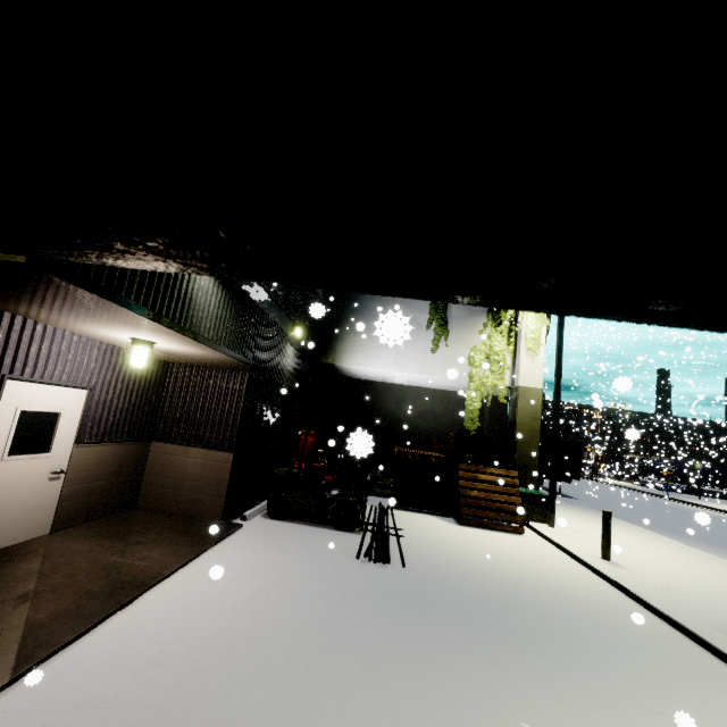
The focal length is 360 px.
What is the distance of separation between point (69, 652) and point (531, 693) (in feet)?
15.6

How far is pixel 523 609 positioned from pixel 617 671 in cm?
153

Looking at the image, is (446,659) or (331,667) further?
(446,659)

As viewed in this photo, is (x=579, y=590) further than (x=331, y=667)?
Yes

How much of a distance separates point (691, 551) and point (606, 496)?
718 inches

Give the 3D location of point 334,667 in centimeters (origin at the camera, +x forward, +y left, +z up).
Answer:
(391, 31, -327)

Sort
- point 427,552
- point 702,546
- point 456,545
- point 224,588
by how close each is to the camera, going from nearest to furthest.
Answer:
point 224,588, point 427,552, point 456,545, point 702,546

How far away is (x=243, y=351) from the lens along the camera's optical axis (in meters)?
8.23

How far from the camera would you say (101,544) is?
6.03 m

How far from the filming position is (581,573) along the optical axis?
827 centimetres

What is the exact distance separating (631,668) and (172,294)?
8.04m

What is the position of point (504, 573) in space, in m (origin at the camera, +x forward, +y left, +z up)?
(7.57, -2.95, -4.36)

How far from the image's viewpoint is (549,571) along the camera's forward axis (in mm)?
8031

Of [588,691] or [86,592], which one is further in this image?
[86,592]

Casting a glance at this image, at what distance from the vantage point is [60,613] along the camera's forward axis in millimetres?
4066

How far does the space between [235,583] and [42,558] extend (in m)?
2.79

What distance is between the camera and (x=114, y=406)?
7234 millimetres

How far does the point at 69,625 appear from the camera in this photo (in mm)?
3898

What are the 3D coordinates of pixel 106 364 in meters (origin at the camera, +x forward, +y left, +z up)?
(6.90, 4.88, -0.01)

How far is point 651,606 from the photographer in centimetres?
659

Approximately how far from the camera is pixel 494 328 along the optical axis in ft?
51.8

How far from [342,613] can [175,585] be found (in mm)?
2404

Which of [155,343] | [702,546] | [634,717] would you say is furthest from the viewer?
[702,546]
